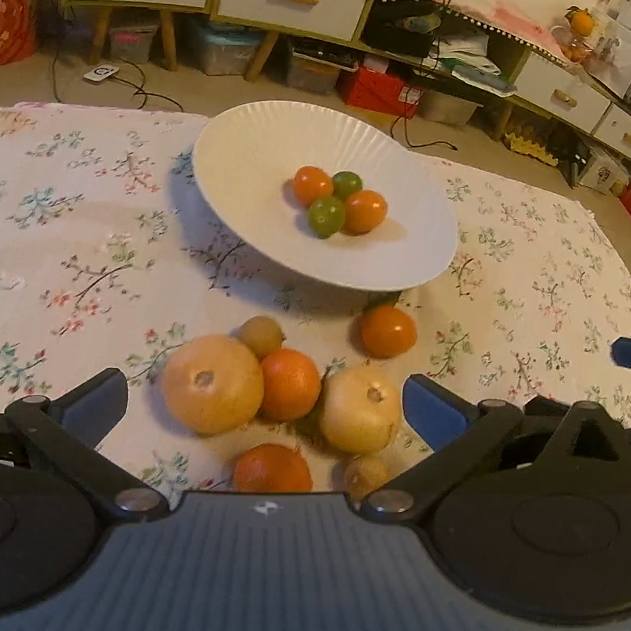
The estimated width of the large yellow-orange fruit at pixel (212, 387) is 50 millimeters.
From where the picture was taken, the large yellow-orange fruit at pixel (212, 387) is about 199 millimeters away.
Of the floral cloth at pixel (75, 252) and the dark orange round fruit at pixel (270, 468), the more distant from the viewpoint is the floral cloth.
